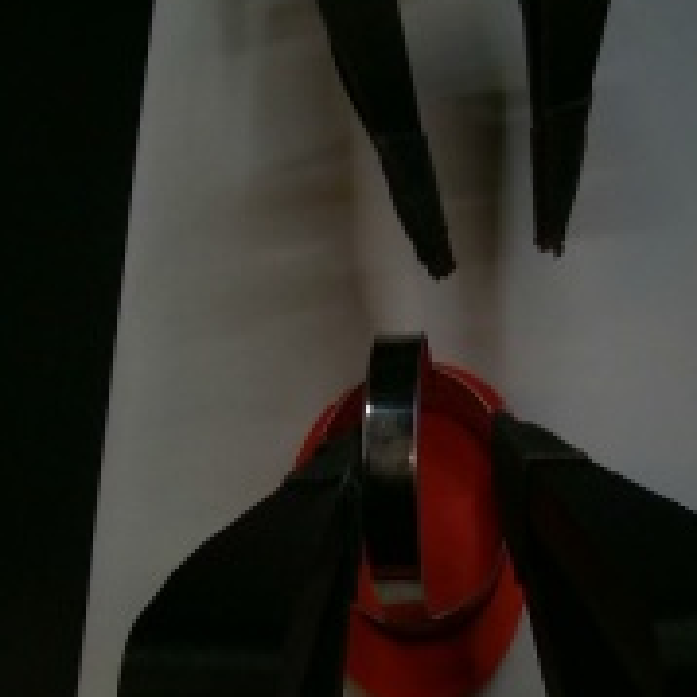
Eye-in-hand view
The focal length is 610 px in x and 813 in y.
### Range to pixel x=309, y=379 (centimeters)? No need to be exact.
Roughly 22 cm from the viewpoint.

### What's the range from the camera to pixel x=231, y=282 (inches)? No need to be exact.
Depth: 10 in.

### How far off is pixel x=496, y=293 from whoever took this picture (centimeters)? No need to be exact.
It's roughly 22 cm from the lens.

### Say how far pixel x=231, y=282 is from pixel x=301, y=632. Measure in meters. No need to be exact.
It's about 0.17 m.

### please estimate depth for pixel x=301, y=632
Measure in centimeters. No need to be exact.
Estimated at 8 cm.

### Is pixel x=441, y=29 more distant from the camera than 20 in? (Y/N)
N

